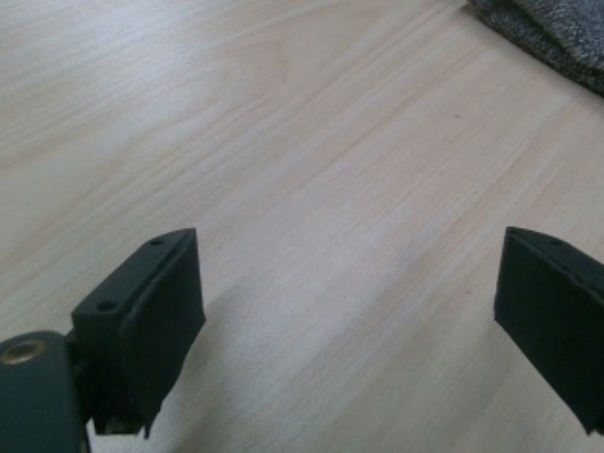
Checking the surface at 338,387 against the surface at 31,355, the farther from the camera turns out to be the surface at 338,387.
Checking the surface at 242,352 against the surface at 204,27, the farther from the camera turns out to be the surface at 204,27.
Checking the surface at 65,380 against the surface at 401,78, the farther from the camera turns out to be the surface at 401,78.
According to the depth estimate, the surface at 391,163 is fifteen centimetres from the camera.
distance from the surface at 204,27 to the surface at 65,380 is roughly seventeen centimetres
